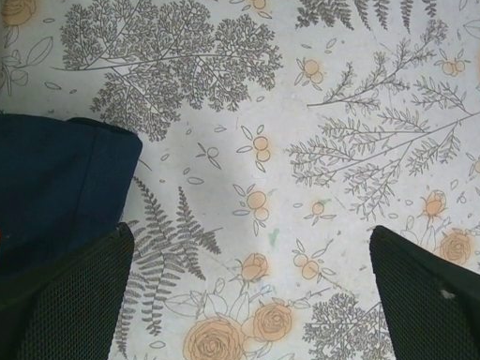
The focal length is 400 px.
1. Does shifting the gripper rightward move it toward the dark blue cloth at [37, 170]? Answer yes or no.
No.
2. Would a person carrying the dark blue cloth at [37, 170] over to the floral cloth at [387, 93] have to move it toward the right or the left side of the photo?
Right.
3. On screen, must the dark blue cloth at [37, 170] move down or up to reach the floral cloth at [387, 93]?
Up.
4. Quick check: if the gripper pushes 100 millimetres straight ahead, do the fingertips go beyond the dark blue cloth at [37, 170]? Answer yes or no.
Yes.
